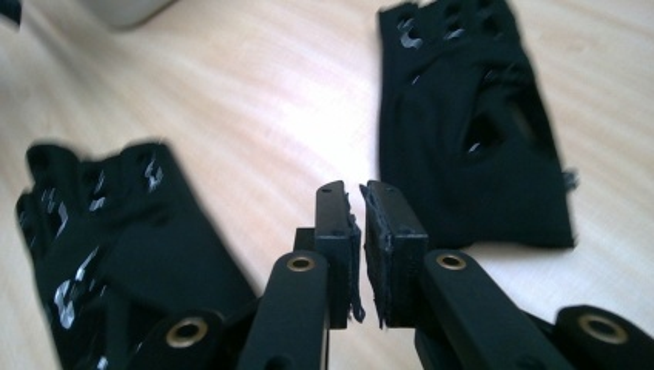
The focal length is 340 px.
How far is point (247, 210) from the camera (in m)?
0.200
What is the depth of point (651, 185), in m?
0.181
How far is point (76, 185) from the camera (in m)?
0.201
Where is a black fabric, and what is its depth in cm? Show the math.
Location: (469, 158)
Opposite edges: (379, 125), (547, 122)
Apparent span = sqrt((547 - 379)^2 + (125 - 122)^2) = 168 px
Actual span ≈ 9.7 cm
Depth = focal length * actual span / apparent span = 340 * 9.7 / 168 = 19.6 cm
